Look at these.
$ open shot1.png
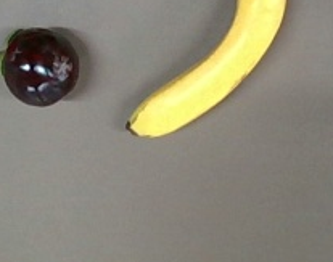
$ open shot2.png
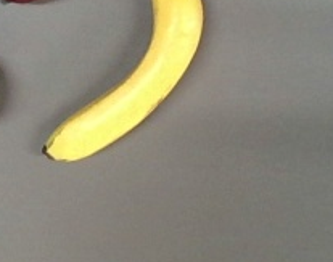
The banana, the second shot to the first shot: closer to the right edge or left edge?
Right edge.
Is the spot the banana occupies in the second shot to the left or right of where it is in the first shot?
Left.
